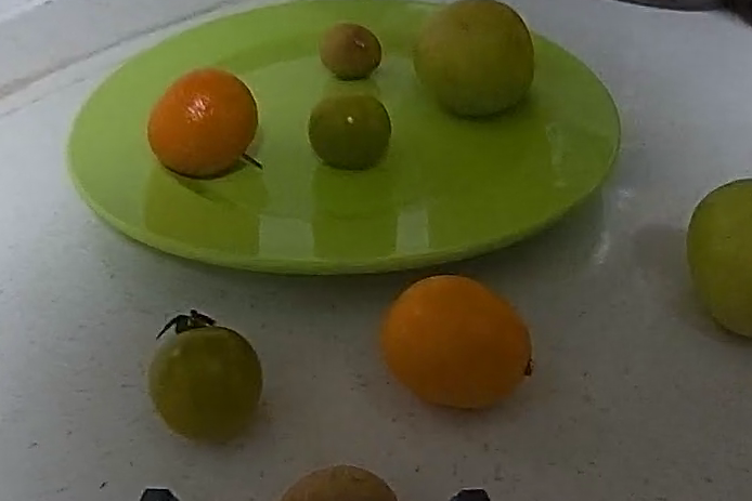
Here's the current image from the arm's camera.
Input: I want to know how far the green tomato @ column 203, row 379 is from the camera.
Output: That's 15.4 cm.
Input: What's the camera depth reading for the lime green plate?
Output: About 21.9 cm from the camera.
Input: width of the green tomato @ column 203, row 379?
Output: That'd be about 2.7 cm.
